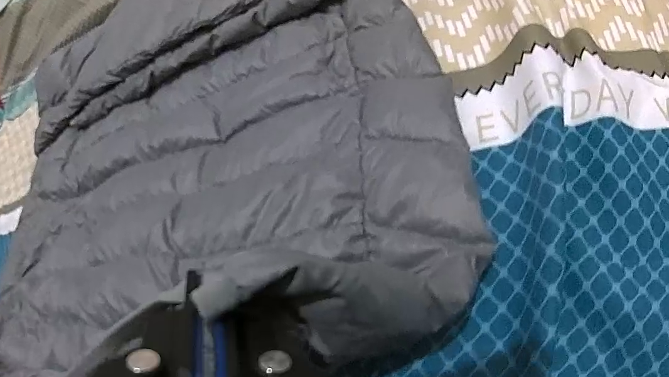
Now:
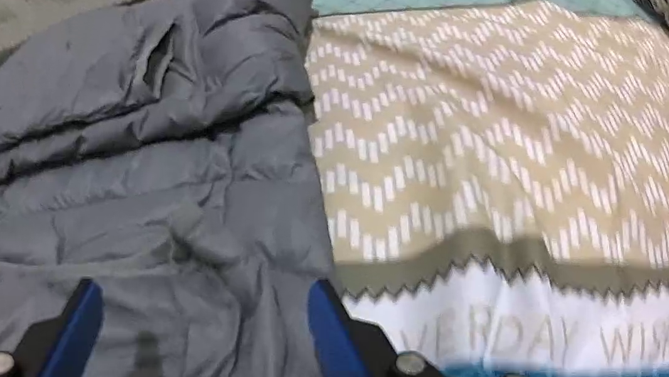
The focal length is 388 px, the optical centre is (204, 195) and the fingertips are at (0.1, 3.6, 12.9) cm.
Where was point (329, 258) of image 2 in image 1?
[436, 63]
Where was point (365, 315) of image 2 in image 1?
[471, 106]
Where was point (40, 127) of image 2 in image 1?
[172, 39]
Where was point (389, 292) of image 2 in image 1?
[485, 88]
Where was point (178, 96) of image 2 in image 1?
out of view
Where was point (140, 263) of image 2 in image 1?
[295, 105]
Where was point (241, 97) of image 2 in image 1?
out of view
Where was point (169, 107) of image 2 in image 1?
out of view
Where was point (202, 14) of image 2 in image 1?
out of view
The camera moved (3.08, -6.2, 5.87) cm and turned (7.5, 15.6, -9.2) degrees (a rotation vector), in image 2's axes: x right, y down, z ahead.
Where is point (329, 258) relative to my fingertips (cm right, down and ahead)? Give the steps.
Same point in image 1: (436, 63)
Lens distortion: too large to triangulate
Depth ≈ 17.5 cm
Right of the camera ≈ 5.9 cm
Down from the camera ≈ 3.0 cm
Offset = (right, down, depth) − fingertips = (5.9, 3.0, 17.5) − (0.1, 3.6, 12.9) = (5.8, -0.6, 4.6) cm
If I closed now, would that point be between the fingertips? no
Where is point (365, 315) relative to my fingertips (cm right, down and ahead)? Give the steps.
Same point in image 1: (471, 106)
Lens distortion: too large to triangulate
Depth ≈ 16.7 cm
Right of the camera ≈ 7.7 cm
Down from the camera ≈ 5.7 cm
Offset = (right, down, depth) − fingertips = (7.7, 5.7, 16.7) − (0.1, 3.6, 12.9) = (7.6, 2.1, 3.8) cm
If I closed now, would that point be between the fingertips? no
